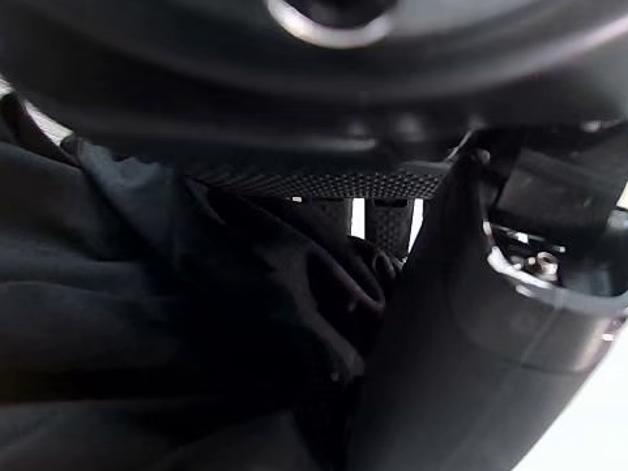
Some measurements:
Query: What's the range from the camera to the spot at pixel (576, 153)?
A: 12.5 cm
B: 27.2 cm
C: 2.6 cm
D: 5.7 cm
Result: D
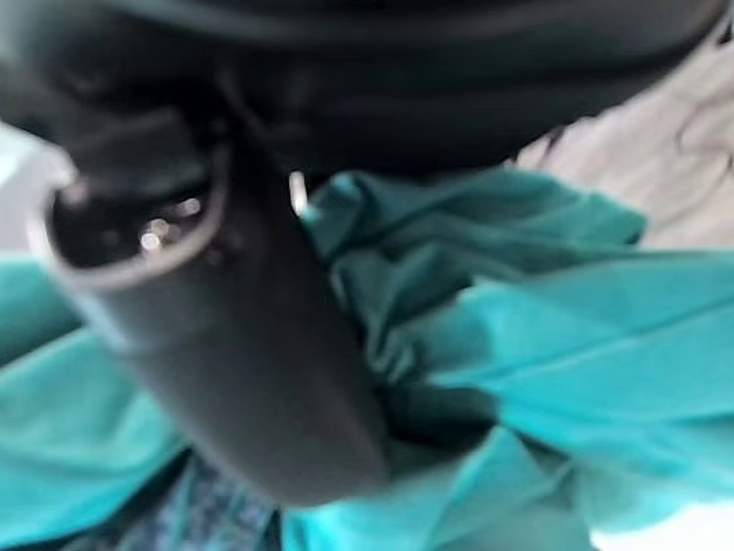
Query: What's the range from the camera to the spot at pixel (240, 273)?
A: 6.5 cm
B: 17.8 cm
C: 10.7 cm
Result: A
